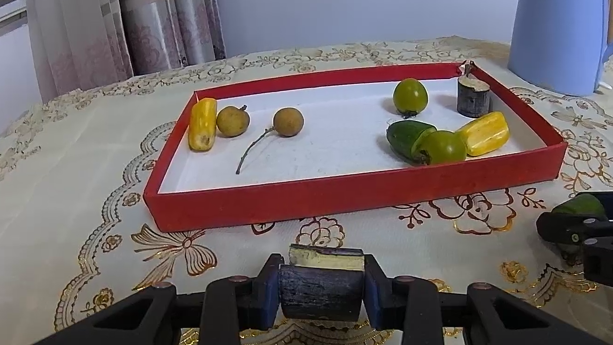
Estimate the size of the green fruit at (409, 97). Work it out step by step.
True size ≈ 3.5 cm
Endpoints: (400, 81), (419, 112)
Apparent size = sqrt((419 - 400)^2 + (112 - 81)^2) = 36 px
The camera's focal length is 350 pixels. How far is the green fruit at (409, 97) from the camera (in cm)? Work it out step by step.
Distance from the camera = focal length * true size / apparent size = 350 * 3.5 / 36 = 34.0 cm
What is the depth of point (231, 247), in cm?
21.4
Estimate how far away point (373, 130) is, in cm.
31.7
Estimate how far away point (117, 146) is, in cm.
33.9
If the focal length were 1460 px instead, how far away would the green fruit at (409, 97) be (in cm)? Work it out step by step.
Distance from the camera = focal length * true size / apparent size = 1460 * 3.5 / 36 = 141.9 cm
